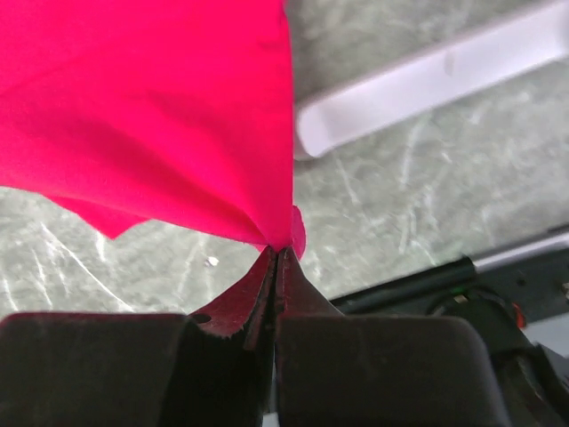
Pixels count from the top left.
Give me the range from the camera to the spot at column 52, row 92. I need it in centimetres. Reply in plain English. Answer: I'd estimate 19.7 cm.
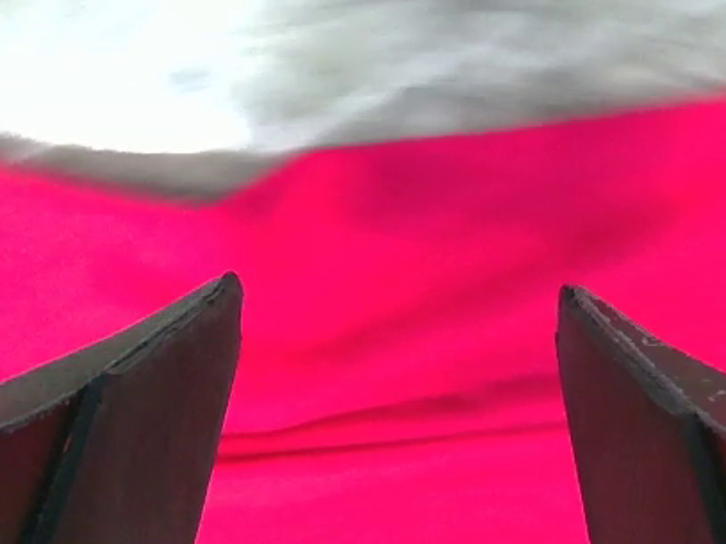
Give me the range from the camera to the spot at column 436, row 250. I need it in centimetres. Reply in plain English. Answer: I'd estimate 22.0 cm.
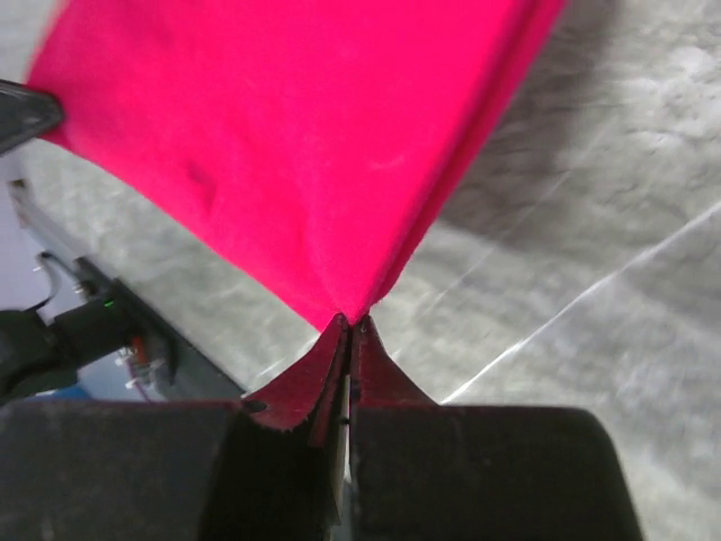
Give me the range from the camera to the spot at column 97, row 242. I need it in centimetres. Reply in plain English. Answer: I'd estimate 49.6 cm.
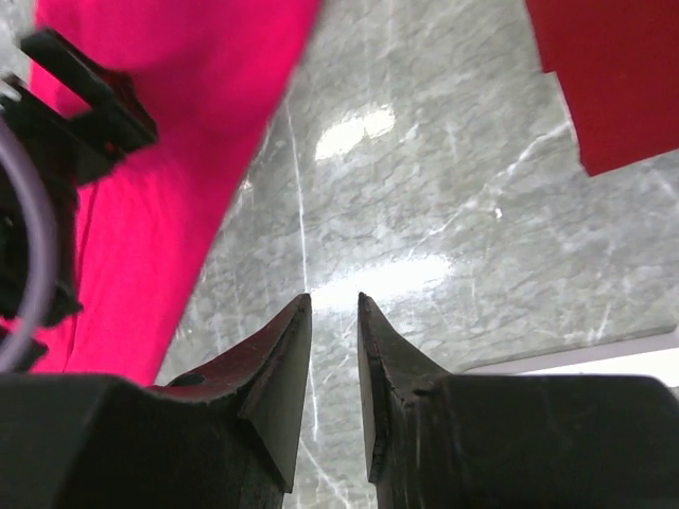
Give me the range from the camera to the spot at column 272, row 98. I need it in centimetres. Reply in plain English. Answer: I'd estimate 31.9 cm.
